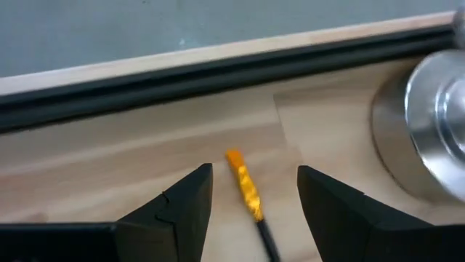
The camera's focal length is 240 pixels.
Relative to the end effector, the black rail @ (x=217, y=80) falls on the left.
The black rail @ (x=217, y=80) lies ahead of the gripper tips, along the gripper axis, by 8 centimeters.
